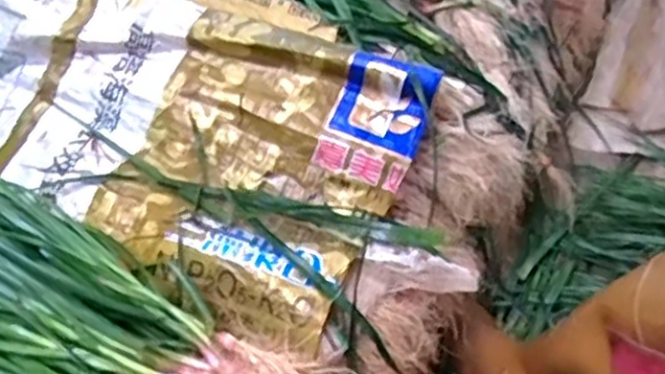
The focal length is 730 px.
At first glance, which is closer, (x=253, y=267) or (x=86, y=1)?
(x=253, y=267)

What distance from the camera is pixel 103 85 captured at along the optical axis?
81.2cm

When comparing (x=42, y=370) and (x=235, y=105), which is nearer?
(x=42, y=370)

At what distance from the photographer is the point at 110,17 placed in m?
0.811

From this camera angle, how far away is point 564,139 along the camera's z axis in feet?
3.955

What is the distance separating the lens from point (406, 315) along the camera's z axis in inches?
28.16

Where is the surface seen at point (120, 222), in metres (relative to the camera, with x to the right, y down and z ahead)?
(-0.205, 0.033, 0.722)

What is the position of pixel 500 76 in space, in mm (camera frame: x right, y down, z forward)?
(216, -142, 931)

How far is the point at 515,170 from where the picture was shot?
2.723ft

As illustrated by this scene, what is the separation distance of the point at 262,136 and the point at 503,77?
13.52 inches

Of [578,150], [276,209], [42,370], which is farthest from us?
[578,150]

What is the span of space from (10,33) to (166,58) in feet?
0.570

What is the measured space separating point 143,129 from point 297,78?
0.175 metres

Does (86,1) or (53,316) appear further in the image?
(86,1)

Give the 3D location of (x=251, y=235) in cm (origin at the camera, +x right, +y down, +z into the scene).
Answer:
(-7.6, 4.5, 70.3)

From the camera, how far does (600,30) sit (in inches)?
53.39

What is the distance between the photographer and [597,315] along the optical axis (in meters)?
0.637

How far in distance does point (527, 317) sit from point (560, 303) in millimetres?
45

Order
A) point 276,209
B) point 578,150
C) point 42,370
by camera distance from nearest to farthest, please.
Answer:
point 42,370, point 276,209, point 578,150

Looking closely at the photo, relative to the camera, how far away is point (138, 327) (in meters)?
0.673

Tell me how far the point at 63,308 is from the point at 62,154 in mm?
188

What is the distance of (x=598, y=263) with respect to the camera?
0.997m

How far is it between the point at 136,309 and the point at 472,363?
0.367 meters
